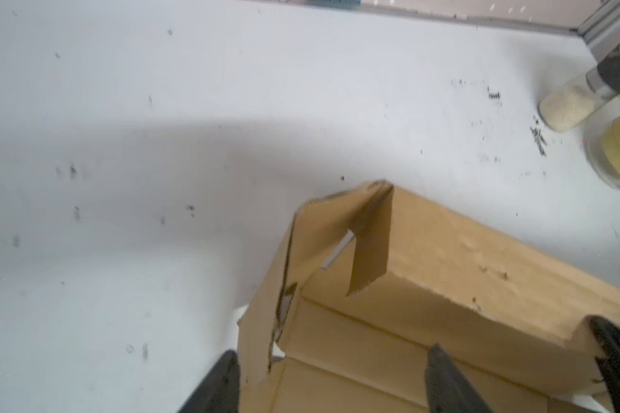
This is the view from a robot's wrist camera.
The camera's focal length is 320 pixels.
Q1. Quick check: fingertips to the brown corrugated cardboard box near (x=429, y=279), along the approach axis, how far in centimeters?
A1. 6.0

Q2. How far sideways must you move the gripper to be aligned with the brown corrugated cardboard box near (x=429, y=279) in centimeters?
A2. right by 5.1

